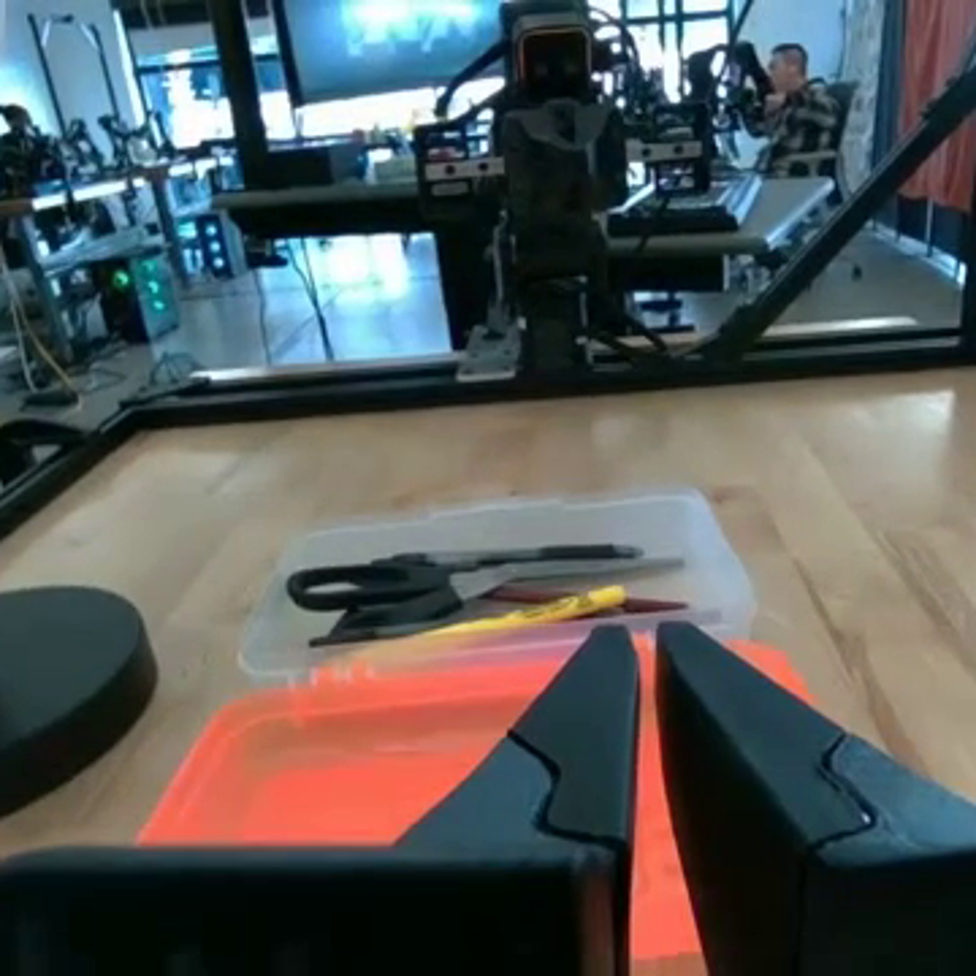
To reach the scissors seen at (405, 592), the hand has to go left.
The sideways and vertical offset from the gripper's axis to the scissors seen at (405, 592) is 8 centimetres left and 14 centimetres down.
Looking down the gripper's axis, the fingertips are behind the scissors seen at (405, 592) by 29 centimetres.
